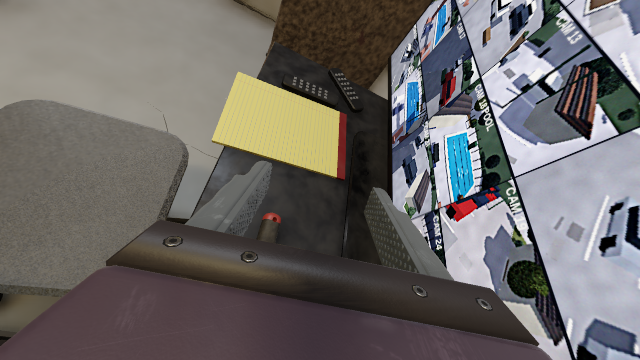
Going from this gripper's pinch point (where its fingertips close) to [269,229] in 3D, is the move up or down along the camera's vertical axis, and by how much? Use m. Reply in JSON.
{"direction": "down", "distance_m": 0.079}

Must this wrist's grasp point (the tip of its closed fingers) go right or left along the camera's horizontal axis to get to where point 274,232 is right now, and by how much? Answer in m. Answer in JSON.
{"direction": "left", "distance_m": 0.079}

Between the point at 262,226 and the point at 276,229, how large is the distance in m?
0.025

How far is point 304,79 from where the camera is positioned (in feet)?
2.180

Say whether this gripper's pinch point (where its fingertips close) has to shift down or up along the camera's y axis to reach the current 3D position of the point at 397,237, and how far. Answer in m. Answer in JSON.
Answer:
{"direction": "down", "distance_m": 0.023}

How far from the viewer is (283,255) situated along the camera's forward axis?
0.070m

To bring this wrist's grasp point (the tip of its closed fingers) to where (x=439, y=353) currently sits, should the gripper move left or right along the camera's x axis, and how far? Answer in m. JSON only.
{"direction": "right", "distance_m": 0.026}

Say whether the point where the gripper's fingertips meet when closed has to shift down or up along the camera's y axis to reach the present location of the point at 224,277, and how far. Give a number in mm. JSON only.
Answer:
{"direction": "down", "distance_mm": 17}

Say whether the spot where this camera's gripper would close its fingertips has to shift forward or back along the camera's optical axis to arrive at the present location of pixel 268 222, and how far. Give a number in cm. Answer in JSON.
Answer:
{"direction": "forward", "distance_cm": 22.8}

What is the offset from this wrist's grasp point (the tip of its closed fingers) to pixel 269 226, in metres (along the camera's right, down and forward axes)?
(-0.088, 0.074, 0.225)

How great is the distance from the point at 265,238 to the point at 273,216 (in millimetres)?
41

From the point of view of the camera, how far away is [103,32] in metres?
1.281

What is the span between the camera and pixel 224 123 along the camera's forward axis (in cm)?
48.9

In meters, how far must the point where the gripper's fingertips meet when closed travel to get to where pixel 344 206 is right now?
0.355

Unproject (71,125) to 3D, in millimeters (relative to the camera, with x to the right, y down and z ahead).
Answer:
(-660, -145, 628)

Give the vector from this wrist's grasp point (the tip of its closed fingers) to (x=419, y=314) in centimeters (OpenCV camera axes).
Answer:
(2.6, 2.8, -12.4)

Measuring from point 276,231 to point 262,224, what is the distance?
27 mm

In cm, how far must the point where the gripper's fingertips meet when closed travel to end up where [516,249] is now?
22.0

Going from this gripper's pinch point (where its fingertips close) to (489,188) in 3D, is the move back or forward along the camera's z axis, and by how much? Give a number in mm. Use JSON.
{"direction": "forward", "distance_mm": 107}

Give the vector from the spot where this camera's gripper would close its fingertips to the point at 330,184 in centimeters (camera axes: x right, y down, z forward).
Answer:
(2.4, 0.3, 35.8)
